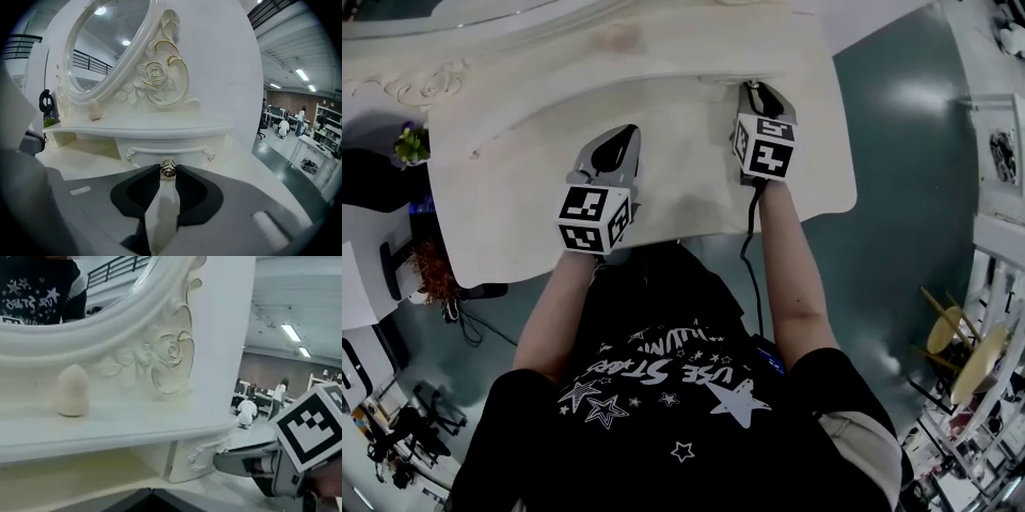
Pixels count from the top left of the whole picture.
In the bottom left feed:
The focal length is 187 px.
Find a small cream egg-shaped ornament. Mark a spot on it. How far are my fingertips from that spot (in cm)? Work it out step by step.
Where the fingertips would meet: at (160, 480), depth ≈ 11.0 cm
Small cream egg-shaped ornament: at (72, 392), depth ≈ 19.8 cm
Ahead = object depth − fingertip depth = 19.8 − 11.0 = 8.8 cm
Right of the fingertips ≈ -9.1 cm
Down from the fingertips ≈ -5.6 cm
Straight-line distance = √(ahead² + right² + down²) = √(8.8² + (-9.1)² + (-5.6)²) = 13.8 cm
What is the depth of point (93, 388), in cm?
26.9
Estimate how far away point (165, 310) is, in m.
0.308
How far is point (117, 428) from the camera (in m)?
0.202
